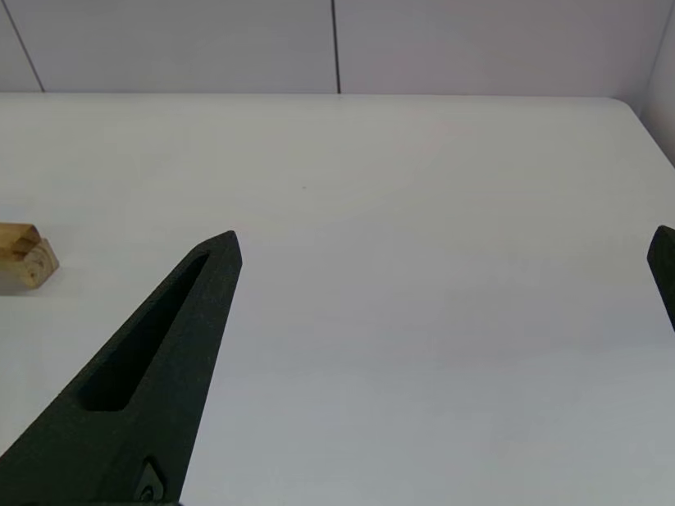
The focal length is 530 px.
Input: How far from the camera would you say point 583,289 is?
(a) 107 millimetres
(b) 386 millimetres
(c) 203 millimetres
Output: (b) 386 millimetres
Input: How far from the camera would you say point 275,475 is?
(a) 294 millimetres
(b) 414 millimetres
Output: (a) 294 millimetres
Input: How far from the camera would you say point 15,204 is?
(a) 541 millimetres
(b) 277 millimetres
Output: (a) 541 millimetres
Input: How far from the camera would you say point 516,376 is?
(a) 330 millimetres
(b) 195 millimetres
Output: (a) 330 millimetres
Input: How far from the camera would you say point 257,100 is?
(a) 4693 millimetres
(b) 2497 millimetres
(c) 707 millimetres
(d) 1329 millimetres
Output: (c) 707 millimetres
